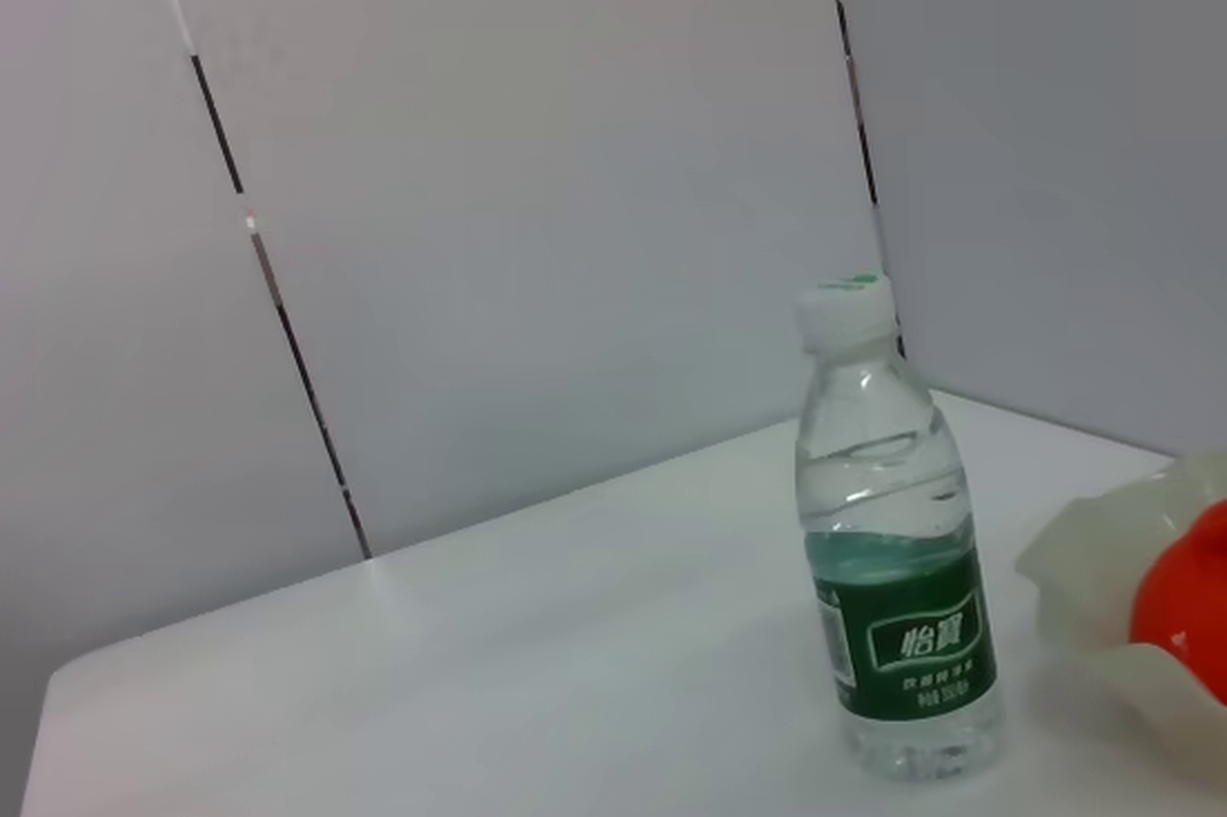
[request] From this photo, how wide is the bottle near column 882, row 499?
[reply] 2.3 in
